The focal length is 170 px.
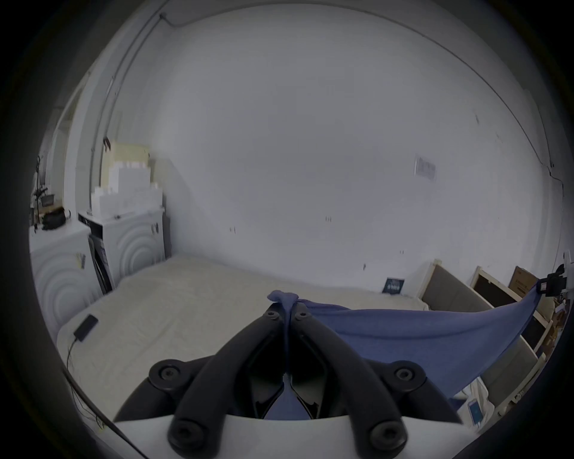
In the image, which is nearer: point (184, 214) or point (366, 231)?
point (366, 231)

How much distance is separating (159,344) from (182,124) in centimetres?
148.8

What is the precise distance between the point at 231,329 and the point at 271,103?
133.6 cm

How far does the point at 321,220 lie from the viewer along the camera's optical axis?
1089mm

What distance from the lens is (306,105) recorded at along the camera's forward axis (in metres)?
0.921

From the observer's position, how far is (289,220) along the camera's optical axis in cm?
111.5

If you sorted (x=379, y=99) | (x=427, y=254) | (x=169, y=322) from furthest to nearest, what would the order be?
(x=427, y=254) > (x=379, y=99) > (x=169, y=322)

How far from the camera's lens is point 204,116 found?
3.309 ft

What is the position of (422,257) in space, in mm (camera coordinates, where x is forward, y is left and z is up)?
(1044, -1053, -214)

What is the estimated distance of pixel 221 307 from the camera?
0.749 m

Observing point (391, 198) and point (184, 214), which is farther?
point (184, 214)

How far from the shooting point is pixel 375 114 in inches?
34.28

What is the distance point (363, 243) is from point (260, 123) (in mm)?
1075

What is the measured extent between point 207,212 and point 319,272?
3.070 ft

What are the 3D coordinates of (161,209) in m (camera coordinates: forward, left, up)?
(1.075, 0.979, 0.159)

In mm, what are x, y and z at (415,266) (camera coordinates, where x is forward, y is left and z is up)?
(1066, -998, -282)

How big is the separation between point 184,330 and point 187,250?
0.886 metres

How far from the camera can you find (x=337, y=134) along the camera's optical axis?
37.26 inches

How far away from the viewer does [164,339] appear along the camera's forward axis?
1.524 feet

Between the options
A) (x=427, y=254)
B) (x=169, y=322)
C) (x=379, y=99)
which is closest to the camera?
(x=169, y=322)

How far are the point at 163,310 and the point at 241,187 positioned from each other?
88.3cm

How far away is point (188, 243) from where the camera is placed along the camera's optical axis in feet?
4.143
